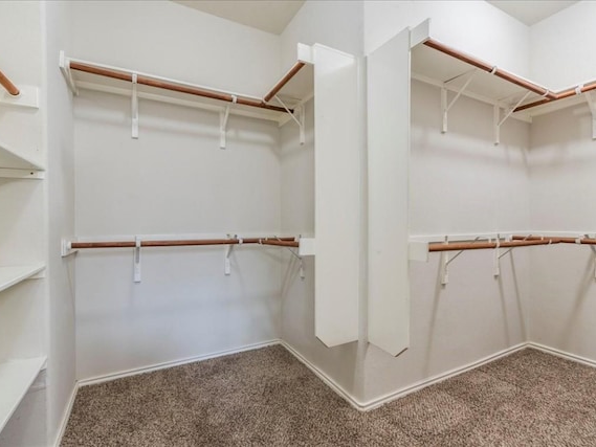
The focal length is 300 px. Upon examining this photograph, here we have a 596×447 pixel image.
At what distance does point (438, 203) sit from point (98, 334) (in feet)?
7.85

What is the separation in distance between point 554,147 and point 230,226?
2.66 m

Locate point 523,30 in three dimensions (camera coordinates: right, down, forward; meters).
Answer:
(1.85, -1.58, 2.48)

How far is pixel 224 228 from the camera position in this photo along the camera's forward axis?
7.59 feet

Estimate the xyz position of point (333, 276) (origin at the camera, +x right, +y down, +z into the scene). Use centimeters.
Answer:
(19, 29, 160)

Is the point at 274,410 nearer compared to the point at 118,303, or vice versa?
the point at 274,410

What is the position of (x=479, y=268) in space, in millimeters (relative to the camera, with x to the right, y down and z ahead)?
(1324, 331, 2204)

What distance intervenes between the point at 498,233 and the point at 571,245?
1.97ft

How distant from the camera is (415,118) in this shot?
1887 mm

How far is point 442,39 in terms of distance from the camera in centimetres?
195

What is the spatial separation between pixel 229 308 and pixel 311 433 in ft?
3.67

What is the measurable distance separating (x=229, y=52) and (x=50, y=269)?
196 centimetres

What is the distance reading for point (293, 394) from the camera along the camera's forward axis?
1810mm

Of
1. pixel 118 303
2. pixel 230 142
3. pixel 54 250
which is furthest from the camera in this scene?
pixel 230 142

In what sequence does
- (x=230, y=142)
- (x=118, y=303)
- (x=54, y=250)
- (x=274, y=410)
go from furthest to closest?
(x=230, y=142), (x=118, y=303), (x=274, y=410), (x=54, y=250)

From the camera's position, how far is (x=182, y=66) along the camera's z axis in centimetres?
215

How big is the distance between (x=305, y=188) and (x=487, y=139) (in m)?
1.43

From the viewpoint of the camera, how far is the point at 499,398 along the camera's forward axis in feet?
5.90

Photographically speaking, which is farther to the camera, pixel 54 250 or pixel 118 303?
pixel 118 303

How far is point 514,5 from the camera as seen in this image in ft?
7.48

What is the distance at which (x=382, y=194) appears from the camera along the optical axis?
5.17 feet

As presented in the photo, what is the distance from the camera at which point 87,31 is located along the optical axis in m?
1.87

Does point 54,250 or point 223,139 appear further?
point 223,139
